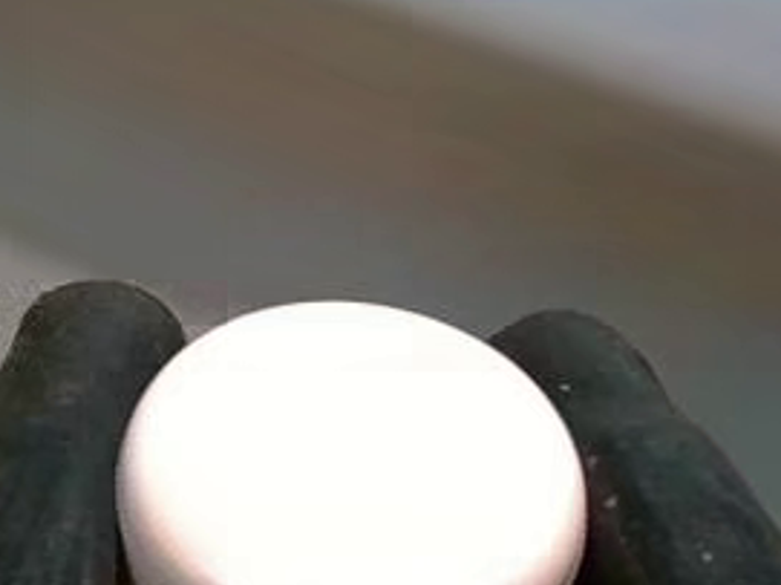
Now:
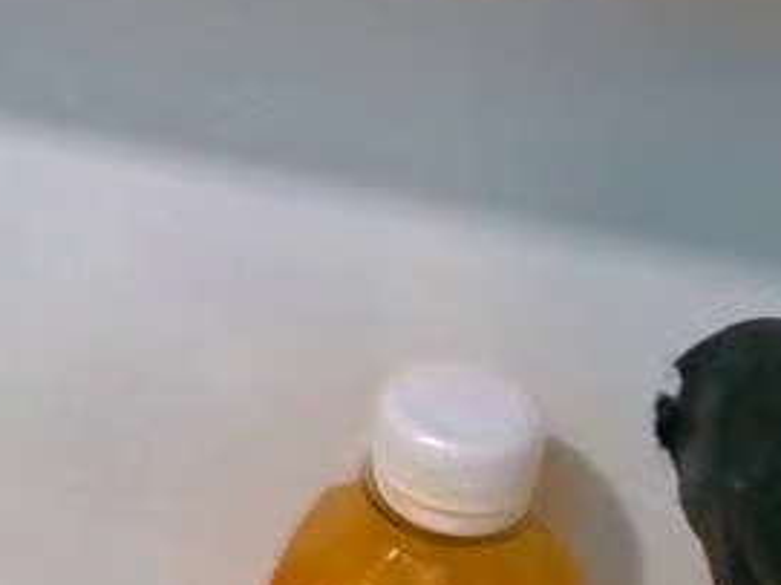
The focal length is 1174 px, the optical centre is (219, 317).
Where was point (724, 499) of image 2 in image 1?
on the gripper
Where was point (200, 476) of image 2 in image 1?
out of view
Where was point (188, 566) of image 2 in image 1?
out of view
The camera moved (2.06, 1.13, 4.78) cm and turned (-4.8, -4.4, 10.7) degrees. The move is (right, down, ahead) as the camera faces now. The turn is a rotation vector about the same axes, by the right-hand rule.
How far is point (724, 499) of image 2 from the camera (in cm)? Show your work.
In image 1: it moves with the camera, so can't triangulate
Depth by eye ≈ 9.2 cm
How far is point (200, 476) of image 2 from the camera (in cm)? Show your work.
In image 1: out of view, so can't triangulate
Depth by eye ≈ 26.5 cm
